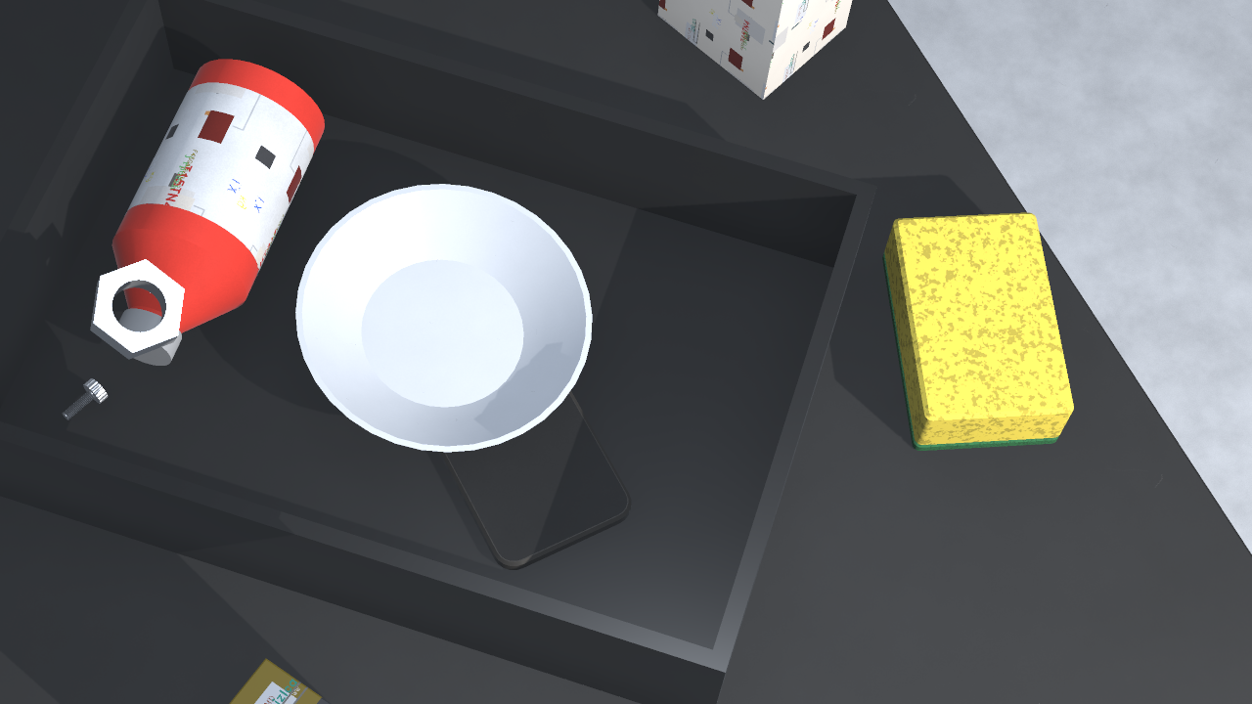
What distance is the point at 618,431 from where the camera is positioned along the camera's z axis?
105.5 cm

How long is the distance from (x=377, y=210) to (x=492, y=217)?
5.7 centimetres

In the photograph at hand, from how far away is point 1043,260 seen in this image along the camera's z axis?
1074mm

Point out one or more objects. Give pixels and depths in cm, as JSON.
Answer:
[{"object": "bottle", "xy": [217, 193], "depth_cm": 102.7}, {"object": "sponge", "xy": [976, 331], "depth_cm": 105.2}]

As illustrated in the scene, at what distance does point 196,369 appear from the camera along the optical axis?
105.8 cm

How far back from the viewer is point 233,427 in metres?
1.045

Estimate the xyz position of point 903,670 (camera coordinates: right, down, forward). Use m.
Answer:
(0.130, 0.149, 1.010)

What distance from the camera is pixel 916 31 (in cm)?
218.1

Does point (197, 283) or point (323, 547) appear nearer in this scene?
point (323, 547)

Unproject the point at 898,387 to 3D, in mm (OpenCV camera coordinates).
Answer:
(136, 18, 1078)

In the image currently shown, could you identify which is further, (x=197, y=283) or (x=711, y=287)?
(x=711, y=287)

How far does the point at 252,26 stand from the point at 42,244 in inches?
5.99

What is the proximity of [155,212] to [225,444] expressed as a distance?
0.116 meters

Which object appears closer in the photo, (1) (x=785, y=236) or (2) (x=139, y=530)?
(2) (x=139, y=530)

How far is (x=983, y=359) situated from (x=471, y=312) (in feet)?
0.823

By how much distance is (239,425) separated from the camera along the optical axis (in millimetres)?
1046

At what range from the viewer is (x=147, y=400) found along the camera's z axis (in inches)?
41.30

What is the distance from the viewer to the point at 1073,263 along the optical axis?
206.5 centimetres
